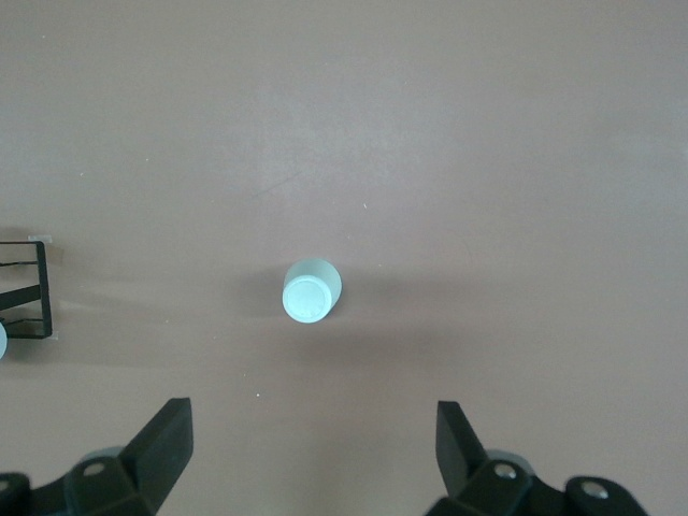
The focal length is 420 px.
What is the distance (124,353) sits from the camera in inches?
22.42

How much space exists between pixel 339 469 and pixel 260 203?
390 millimetres

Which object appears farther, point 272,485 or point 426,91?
point 272,485

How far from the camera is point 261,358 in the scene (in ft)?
1.868

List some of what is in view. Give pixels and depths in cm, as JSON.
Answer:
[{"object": "mint cup", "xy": [313, 291], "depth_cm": 47.0}]

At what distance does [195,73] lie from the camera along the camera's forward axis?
51.8 centimetres

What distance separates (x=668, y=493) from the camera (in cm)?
59.5

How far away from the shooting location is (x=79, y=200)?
0.541 m

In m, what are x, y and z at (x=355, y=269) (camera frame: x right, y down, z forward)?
(0.011, 0.013, 0.551)

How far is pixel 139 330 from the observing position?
0.565 metres

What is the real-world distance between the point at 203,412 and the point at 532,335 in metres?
0.467

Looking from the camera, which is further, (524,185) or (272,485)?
(272,485)

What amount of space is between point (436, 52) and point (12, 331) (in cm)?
67.0

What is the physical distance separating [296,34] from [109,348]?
48.4cm

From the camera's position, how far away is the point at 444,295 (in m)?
0.556

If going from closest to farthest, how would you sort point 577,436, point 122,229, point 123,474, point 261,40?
point 123,474
point 261,40
point 122,229
point 577,436

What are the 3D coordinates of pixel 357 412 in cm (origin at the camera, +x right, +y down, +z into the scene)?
(1.5, 21.3, 58.0)

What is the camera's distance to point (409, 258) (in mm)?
549
